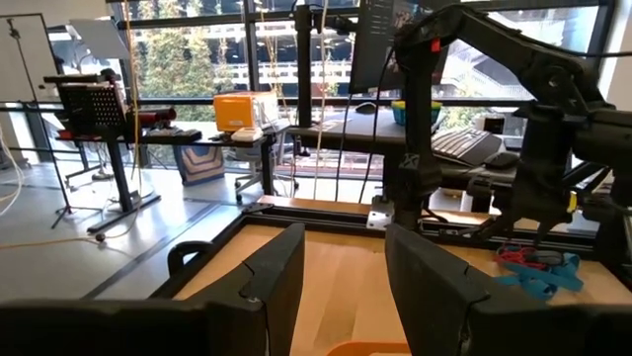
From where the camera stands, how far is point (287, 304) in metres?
0.077

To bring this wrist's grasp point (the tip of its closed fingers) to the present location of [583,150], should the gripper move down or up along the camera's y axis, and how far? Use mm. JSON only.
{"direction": "up", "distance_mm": 58}

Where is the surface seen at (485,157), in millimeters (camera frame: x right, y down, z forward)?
(499, -71, 954)

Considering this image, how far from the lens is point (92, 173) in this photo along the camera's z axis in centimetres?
349.1

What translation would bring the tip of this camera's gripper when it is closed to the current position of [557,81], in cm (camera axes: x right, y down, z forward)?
(29.9, -14.8, 30.0)

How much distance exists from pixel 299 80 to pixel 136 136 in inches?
59.96

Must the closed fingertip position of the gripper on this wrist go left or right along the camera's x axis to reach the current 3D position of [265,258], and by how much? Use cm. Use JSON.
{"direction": "left", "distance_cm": 2.3}

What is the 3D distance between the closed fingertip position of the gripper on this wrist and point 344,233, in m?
0.589

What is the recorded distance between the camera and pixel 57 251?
2.260m

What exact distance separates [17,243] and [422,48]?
311.0cm

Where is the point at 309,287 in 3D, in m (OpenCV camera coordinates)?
(-0.015, 0.174, 0.525)

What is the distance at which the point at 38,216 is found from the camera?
2.794 m

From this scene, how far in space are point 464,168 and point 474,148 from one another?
0.171 m

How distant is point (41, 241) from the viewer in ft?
7.776

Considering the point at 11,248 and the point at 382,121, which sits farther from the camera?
the point at 11,248

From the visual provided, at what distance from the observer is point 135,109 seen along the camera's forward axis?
6.813 ft

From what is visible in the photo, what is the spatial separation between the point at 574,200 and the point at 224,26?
3591 mm

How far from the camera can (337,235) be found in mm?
683

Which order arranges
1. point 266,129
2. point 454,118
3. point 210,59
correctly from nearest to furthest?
1. point 266,129
2. point 454,118
3. point 210,59

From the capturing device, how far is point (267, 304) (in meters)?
0.059

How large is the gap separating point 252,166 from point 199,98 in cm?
98.0

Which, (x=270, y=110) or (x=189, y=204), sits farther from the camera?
(x=189, y=204)

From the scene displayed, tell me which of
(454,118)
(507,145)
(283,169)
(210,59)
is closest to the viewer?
(507,145)

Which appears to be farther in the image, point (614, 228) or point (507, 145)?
point (507, 145)

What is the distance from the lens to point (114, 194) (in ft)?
10.366

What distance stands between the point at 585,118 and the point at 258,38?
338.8 cm

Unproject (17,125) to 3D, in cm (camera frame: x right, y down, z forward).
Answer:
(-343.3, -63.9, 360.5)
